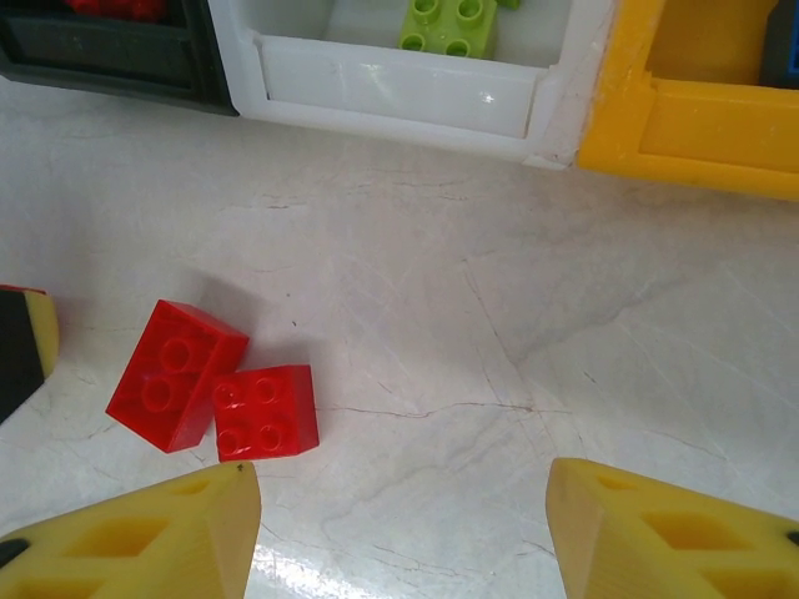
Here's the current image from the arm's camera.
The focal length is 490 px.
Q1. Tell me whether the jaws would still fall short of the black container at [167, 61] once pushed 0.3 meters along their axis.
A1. nope

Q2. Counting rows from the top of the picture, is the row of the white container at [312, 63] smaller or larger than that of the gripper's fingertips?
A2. The row number is smaller for the white container at [312, 63].

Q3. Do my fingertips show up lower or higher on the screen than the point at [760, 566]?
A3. In the picture, the fingertips appear higher than the point at [760, 566].

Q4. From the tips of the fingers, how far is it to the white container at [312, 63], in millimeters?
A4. My estimate: 132 millimeters.

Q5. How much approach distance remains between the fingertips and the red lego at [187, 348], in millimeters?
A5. Roughly 86 millimeters.

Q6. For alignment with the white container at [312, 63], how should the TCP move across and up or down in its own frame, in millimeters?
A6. Move the gripper 28 millimeters to the left and 72 millimeters up.

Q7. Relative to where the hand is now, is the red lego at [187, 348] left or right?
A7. Left, I think.

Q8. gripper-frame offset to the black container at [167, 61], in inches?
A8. Using the gripper's own axes, the move from the fingertips to the black container at [167, 61] is 3.3 inches to the left, 2.9 inches up and 5.1 inches forward.

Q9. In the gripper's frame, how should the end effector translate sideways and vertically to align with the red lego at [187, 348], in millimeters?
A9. To line the gripper up with the red lego at [187, 348] in its own frame, it should move 78 millimeters to the left and 23 millimeters down.

